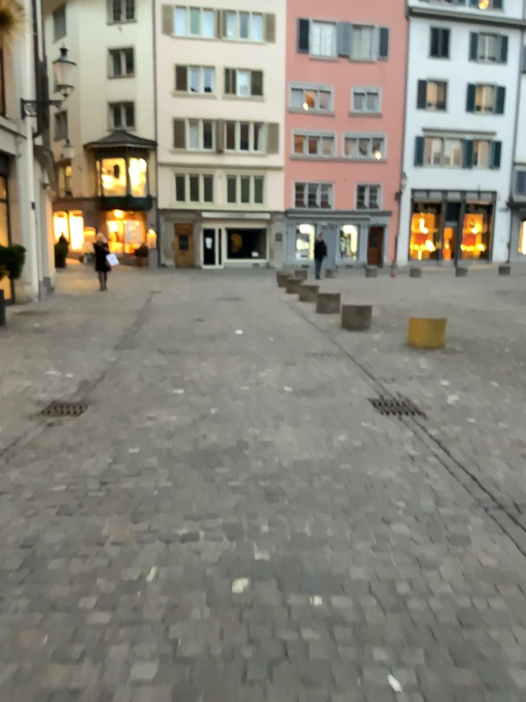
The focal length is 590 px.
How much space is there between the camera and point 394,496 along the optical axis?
333 centimetres

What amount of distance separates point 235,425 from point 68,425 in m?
1.29

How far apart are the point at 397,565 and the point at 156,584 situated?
1042 mm

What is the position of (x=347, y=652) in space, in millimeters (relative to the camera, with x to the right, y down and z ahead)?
(292, 1049, 1999)

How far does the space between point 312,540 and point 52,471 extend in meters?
1.74

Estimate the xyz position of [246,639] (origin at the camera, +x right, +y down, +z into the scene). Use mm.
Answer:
(-53, 1027, 2049)

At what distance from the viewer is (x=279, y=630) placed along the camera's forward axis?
2.10m

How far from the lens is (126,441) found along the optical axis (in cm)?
414

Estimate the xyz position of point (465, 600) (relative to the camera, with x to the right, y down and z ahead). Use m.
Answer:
(0.81, 1.02, 2.33)

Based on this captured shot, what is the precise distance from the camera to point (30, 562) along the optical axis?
2.55 metres

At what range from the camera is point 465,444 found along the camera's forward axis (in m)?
4.29

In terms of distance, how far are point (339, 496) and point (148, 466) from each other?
1.21 meters

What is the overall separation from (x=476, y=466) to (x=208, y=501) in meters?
1.83

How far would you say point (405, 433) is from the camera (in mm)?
4527

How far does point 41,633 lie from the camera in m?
2.08

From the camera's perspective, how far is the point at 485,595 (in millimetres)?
2377

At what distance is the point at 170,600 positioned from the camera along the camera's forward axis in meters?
2.26
